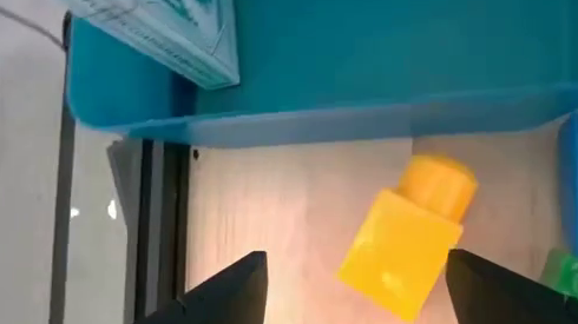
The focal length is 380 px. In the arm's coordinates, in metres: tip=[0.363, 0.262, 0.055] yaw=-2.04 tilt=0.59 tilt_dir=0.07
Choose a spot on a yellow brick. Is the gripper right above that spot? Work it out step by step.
Yellow brick: pixel (404, 242)
Where the gripper would land: (372, 260)
Gap right in the image ≈ 0.012 m
Gap up in the image ≈ 0.006 m
Image right, in the arm's axes = (cos(yaw), sin(yaw)) = (cos(-2.04), sin(-2.04)) = (-0.452, -0.892)
Image up, in the arm's axes = (-sin(yaw), cos(yaw)) = (0.892, -0.452)
Move = gap right * image right + gap up * image up = 0.012 * (-0.452, -0.892) + 0.006 * (0.892, -0.452) = (0.000, -0.013) m
New position = tip + move = (0.363, 0.262) + (0.000, -0.013) = (0.363, 0.249) m
Length of the move = sqrt(0.000^2 + (-0.013)^2) = 0.013 m
Lined up (within 0.02 m)? 0.013 < 0.02, so yes
